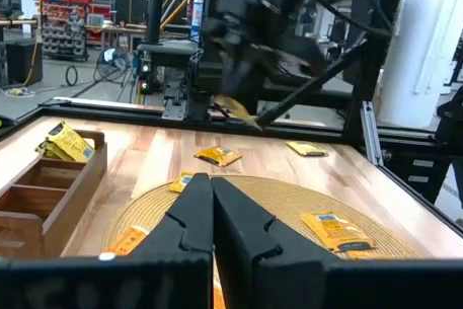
Is the gripper more to the left than the wooden box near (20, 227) is? Answer yes or no.
Answer:
No.
By how much, and which way, is the yellow tea packet near (63, 136) off to the side of the gripper?
Answer:
Maybe 7.4 inches to the left.
Depth reading at the wooden box?
Answer:
The camera is 11.3 inches from the wooden box.
Homework: given the wrist camera view, must the robot's hand move up or down to point directly at the wooden box?
Answer:
It's down.
How much further along its pointing direction must the tool tip go to reach the level of the yellow tea packet near (63, 136)?
Answer:
Roughly 13.8 inches.
